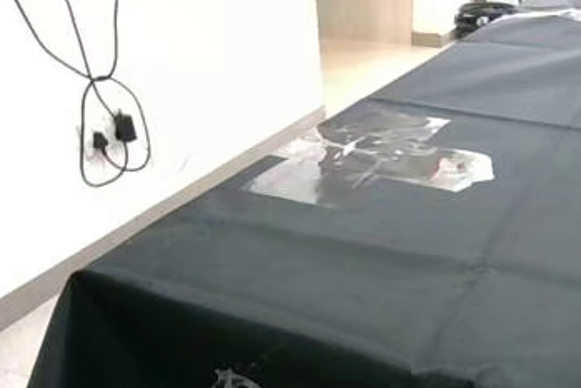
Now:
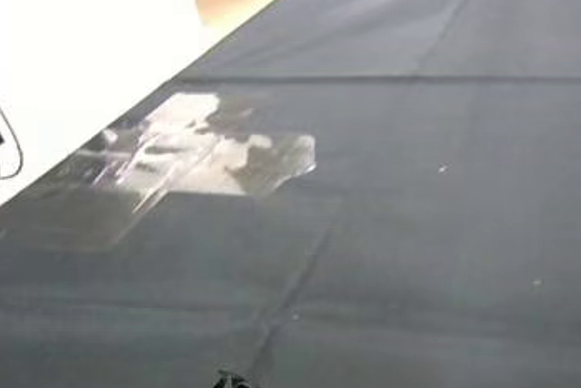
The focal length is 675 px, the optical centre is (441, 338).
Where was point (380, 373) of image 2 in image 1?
[559, 315]
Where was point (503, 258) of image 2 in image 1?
out of view
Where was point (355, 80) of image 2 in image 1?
[519, 122]
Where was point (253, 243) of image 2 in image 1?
[452, 220]
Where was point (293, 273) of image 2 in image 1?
[486, 244]
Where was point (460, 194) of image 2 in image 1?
out of view
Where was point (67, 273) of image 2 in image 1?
[311, 217]
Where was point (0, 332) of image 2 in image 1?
[270, 245]
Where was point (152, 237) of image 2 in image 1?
[372, 204]
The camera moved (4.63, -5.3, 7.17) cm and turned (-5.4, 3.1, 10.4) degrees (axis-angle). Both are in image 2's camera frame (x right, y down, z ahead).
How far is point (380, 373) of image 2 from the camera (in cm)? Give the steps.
Match in image 1: (559, 315)
Lens distortion: small
Without the rotation = (559, 315) rotated by (5.4, -3.1, -10.4) degrees = (511, 234)
Disparity in y = 234 - 373 = -139 px
Pixels from centre = 234 - 338 = -104 px
Depth = (focal length × move down - pixels from centre × move ahead) / disparity = (675 × (-5.3) - (-104) × 7.17) / (-139) = (-3577.5 - (-745.68)) / (-139) = -2831.82 / (-139) = 20.4 cm
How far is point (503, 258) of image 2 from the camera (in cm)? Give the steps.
Match in image 1: out of view, so can't triangulate
Depth by eye ≈ 24.1 cm
